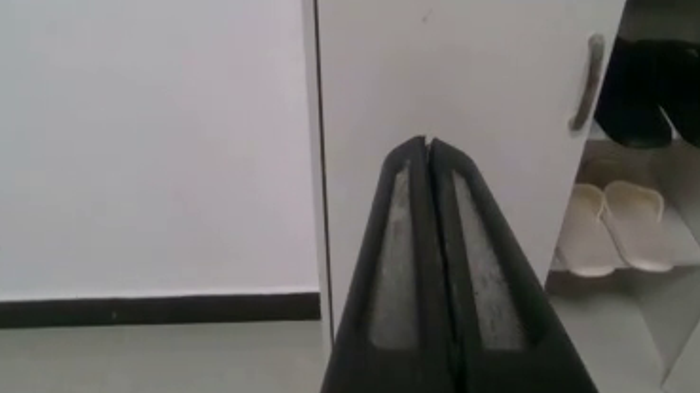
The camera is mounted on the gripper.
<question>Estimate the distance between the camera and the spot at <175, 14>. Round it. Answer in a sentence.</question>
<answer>The photo places the spot at <175, 14> at a depth of 34 inches.</answer>
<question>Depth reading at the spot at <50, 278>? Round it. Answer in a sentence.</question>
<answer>The camera sees the spot at <50, 278> at a depth of 47 inches.</answer>
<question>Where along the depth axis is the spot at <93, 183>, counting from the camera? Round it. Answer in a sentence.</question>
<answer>From the viewpoint of this photo, the spot at <93, 183> is 41 inches away.</answer>
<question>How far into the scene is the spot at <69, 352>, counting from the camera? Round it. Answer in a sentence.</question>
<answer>The depth of the spot at <69, 352> is 48 inches.</answer>
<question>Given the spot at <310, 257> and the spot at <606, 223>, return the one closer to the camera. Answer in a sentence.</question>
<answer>Of the spot at <310, 257> and the spot at <606, 223>, the shallower in depth is the spot at <606, 223>.</answer>
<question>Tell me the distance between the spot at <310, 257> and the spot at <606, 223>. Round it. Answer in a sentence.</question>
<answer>The actual distance between the spot at <310, 257> and the spot at <606, 223> is close to 21 inches.</answer>
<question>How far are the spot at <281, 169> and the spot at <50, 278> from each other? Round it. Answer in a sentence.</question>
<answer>A straight line from the spot at <281, 169> to the spot at <50, 278> would be 20 inches long.</answer>
